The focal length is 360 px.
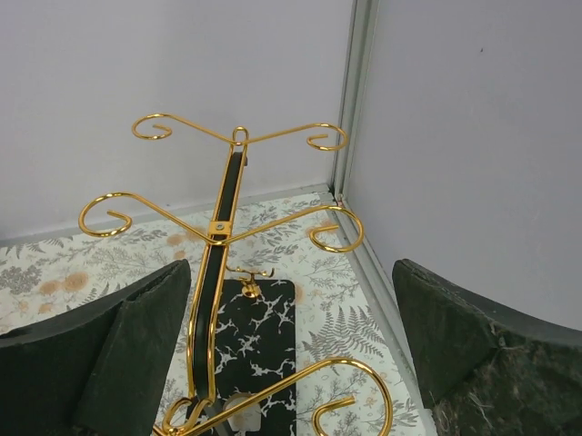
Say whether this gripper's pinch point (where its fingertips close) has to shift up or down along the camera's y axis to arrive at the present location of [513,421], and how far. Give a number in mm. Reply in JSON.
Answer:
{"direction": "down", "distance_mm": 22}

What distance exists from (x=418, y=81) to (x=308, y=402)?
0.451m

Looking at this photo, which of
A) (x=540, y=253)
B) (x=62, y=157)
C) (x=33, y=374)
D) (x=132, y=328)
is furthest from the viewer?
(x=62, y=157)

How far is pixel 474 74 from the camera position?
367mm

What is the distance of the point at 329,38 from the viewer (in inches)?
22.41

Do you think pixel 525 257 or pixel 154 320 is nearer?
pixel 154 320

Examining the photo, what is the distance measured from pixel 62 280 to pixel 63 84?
0.318 metres

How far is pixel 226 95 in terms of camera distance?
1.940 ft

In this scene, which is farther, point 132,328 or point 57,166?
point 57,166

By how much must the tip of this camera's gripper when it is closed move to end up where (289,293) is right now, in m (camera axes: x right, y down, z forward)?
(-0.007, 0.096, 0.418)

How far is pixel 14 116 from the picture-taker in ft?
1.716

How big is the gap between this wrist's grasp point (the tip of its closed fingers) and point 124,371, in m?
0.075

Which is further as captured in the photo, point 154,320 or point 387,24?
point 387,24

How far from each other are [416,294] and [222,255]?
0.197 meters

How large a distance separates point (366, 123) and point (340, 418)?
0.466 m

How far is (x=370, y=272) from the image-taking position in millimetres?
623

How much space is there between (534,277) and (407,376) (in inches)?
9.53

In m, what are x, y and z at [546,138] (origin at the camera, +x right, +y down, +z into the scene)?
(0.218, -0.072, 0.304)

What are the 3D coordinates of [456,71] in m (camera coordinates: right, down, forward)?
(0.180, -0.167, 0.391)

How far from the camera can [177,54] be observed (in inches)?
20.64

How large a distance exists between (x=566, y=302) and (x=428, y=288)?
0.291 m

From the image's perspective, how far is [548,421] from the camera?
0.063 m

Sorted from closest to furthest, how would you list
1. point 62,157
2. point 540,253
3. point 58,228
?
point 540,253 → point 62,157 → point 58,228

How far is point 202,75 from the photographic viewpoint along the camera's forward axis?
0.556 m

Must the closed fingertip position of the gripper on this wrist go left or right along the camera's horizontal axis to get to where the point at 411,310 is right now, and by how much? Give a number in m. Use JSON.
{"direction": "right", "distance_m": 0.043}

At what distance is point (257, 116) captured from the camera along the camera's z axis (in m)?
0.636

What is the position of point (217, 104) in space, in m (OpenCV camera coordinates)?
(-0.129, -0.199, 0.597)
